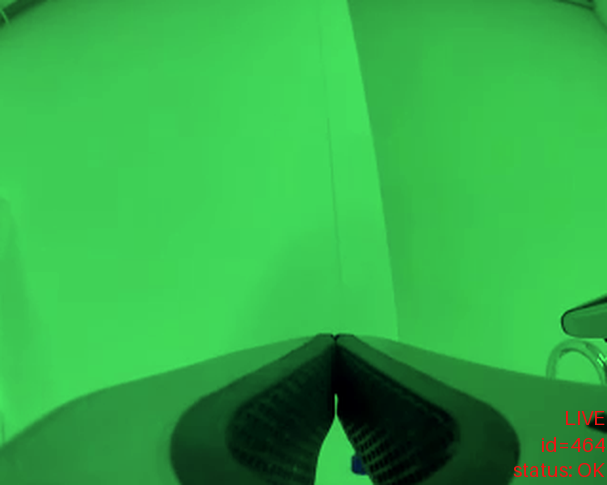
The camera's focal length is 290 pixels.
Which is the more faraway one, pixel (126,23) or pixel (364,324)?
pixel (126,23)
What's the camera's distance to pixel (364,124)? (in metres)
0.600 metres
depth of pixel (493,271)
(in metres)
0.656 metres
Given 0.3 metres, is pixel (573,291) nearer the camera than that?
no
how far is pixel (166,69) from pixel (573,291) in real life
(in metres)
1.346 metres
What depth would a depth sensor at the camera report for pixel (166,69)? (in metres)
0.722 metres
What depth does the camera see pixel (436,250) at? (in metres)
0.686 metres
